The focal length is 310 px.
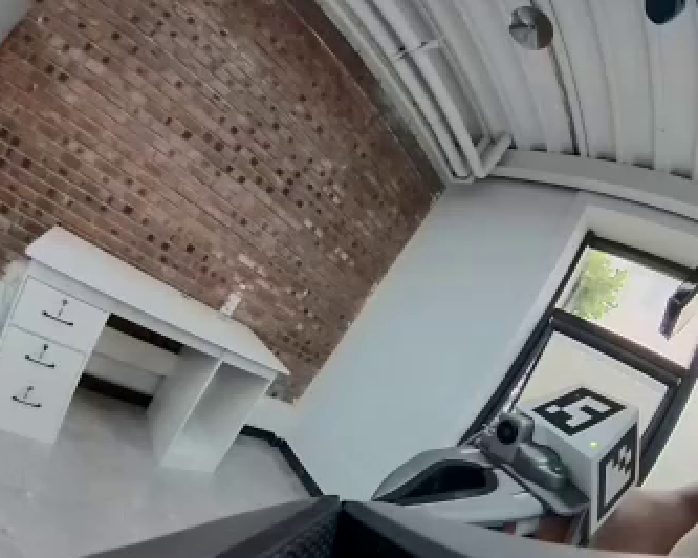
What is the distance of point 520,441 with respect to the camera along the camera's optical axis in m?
0.19

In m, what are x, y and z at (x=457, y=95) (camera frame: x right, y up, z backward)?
(0.784, 1.365, -2.198)

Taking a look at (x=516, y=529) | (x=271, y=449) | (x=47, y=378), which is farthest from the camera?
(x=271, y=449)

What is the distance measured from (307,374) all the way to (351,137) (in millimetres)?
1768

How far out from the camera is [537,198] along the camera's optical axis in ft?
7.07

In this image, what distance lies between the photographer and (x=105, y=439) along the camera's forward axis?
1169mm

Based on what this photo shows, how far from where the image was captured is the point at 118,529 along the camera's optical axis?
0.78 m

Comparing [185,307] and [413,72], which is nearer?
[185,307]

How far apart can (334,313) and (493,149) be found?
1722 millimetres

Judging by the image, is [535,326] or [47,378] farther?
[535,326]

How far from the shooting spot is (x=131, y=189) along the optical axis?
1.42 m

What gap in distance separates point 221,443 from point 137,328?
788 mm

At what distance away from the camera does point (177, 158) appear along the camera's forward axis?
5.008ft

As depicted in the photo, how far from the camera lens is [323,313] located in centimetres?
235.9

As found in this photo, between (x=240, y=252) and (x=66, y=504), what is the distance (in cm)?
153.2

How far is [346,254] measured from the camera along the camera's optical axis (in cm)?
233.6

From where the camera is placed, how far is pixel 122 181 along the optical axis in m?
1.39

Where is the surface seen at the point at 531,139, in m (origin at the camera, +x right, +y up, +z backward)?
(1.330, 1.077, -2.168)

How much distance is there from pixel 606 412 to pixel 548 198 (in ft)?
7.84

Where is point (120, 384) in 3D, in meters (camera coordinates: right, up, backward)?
(-1.339, -0.564, -1.523)

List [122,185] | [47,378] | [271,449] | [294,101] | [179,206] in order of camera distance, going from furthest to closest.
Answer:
[271,449] > [294,101] > [179,206] > [122,185] > [47,378]

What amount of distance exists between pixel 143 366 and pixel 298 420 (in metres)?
1.29

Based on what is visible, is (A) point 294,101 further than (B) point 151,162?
Yes
